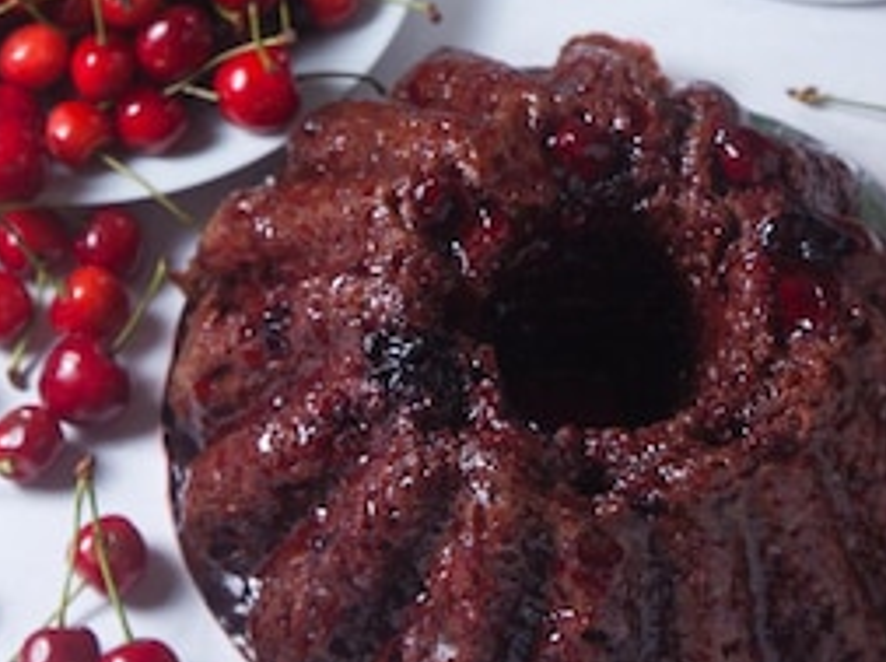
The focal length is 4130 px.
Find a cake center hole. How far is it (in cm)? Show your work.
Location: (593, 331)
Edge pixels: (590, 225), (597, 425)
Apparent span = sqrt((597 - 590)^2 + (425 - 225)^2) = 200 px
True span: about 5.4 cm
Depth = focal length * true span / apparent span = 4130 * 5.4 / 200 = 111.5 cm
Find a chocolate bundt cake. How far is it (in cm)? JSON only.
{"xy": [565, 436], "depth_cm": 104.8}
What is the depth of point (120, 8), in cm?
119.5
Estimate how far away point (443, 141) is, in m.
1.102
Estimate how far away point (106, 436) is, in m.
1.153
